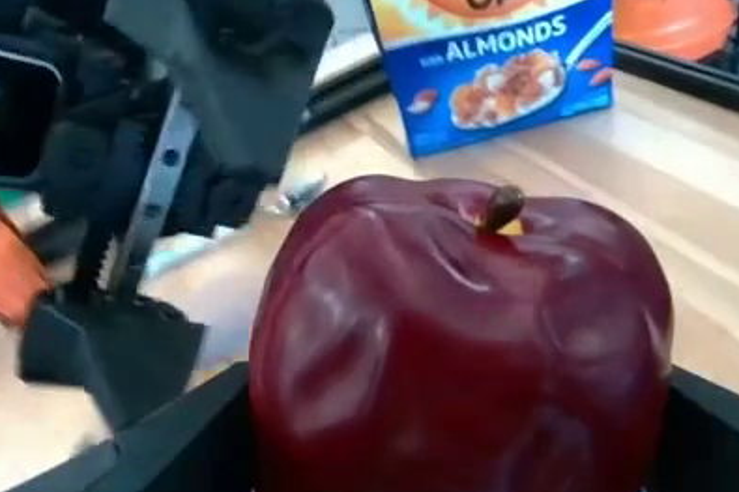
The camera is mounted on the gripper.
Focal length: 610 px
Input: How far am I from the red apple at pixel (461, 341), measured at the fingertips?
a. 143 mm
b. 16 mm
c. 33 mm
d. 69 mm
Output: c
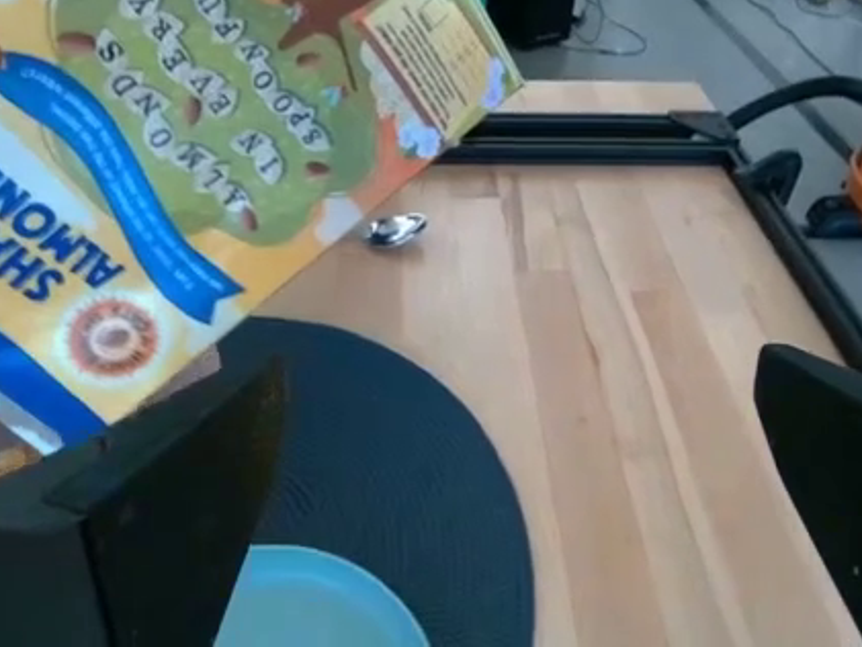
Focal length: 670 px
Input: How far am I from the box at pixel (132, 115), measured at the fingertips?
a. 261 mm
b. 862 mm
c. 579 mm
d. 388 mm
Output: a
